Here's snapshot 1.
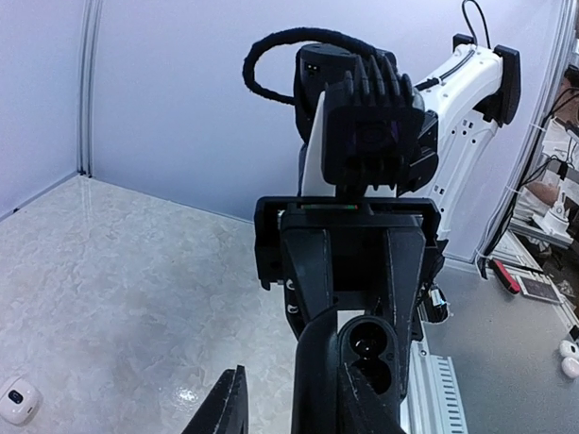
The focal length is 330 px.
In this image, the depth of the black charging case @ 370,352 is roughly 11 centimeters.
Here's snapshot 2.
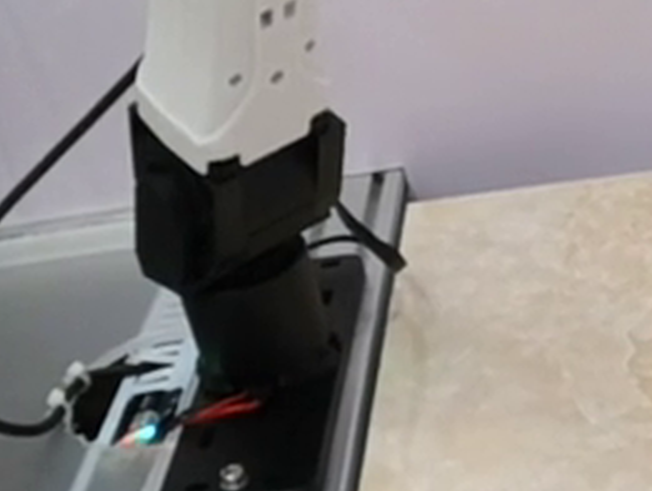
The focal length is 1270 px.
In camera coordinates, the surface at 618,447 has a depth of 51 centimeters.
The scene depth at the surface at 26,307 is 74 centimeters.
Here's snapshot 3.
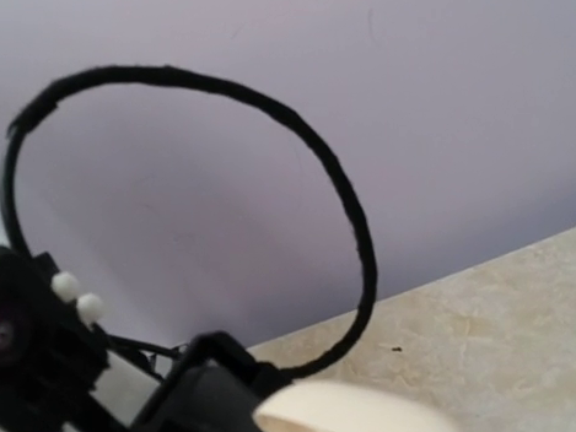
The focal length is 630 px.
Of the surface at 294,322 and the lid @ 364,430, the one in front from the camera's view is the lid @ 364,430.
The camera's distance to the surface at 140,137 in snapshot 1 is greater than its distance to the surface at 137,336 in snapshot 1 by 35 centimeters.
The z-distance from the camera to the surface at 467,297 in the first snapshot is 60 centimeters.
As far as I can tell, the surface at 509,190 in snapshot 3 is 73 centimeters from the camera.
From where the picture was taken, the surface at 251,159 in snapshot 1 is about 71 centimeters away.
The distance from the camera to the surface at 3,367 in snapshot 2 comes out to 68 centimeters.
